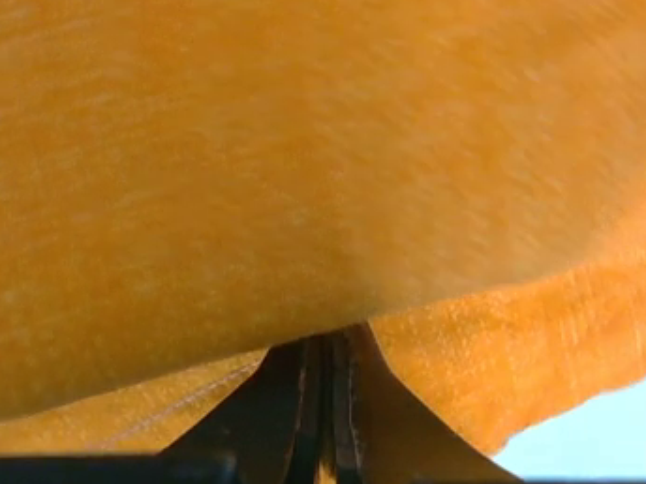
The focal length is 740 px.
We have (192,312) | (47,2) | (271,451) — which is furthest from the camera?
(192,312)

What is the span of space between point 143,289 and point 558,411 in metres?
0.102

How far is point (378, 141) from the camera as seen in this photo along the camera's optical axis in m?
0.123

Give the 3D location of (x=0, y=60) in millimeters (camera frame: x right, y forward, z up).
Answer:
(-47, 106, 26)

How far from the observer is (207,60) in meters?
0.113

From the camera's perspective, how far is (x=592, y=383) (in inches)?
6.66

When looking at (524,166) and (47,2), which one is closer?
(47,2)

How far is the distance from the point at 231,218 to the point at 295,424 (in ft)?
0.146

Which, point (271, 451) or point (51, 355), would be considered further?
point (51, 355)

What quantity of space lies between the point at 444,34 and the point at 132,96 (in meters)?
0.051

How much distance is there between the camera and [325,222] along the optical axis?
0.414 feet

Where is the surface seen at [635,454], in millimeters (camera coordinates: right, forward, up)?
(81, 190, -55)

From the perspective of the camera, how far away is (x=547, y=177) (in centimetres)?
13.4

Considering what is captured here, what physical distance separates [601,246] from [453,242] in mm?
34

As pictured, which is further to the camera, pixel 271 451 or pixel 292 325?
pixel 292 325

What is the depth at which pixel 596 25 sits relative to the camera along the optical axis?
0.126m

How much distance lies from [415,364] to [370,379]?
0.159 ft

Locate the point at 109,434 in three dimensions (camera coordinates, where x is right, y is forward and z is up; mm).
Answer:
(-38, 132, -34)

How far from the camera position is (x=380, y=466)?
2.88 inches

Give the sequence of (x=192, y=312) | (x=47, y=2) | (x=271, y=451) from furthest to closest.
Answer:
1. (x=192, y=312)
2. (x=47, y=2)
3. (x=271, y=451)

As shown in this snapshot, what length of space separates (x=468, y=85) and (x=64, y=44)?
0.065 metres

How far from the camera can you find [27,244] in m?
0.116

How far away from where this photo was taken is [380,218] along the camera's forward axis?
0.420ft
